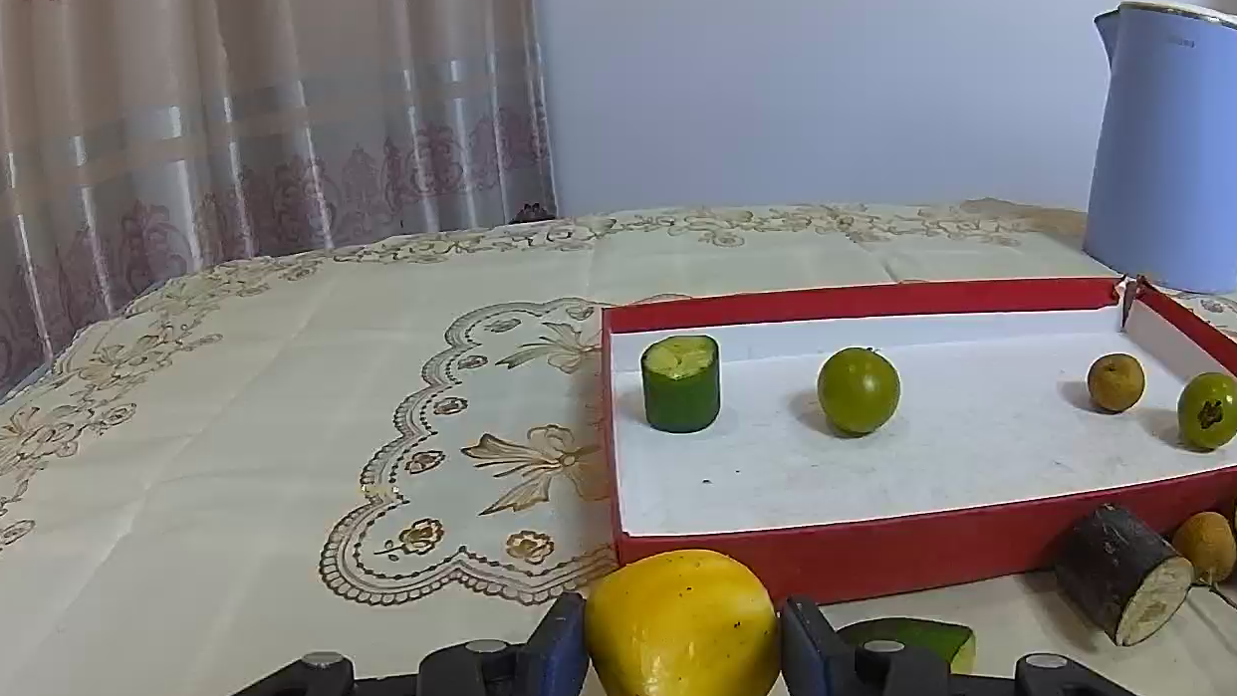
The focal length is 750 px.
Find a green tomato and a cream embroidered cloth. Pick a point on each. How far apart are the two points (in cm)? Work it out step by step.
Green tomato: at (859, 383), depth ≈ 29.5 cm
Cream embroidered cloth: at (350, 450), depth ≈ 32.2 cm
Offset in the image plane ≈ 22.7 cm
Depth offset = 32.2 − 29.5 = 2.7 cm
Distance = √(offset in the image plane² + depth offset²) = √(22.7² + 2.7²) = 22.9 cm
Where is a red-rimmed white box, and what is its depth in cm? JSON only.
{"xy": [997, 450], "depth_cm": 29.6}
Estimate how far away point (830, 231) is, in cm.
59.4
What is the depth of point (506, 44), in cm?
121.7
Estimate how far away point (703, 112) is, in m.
1.217
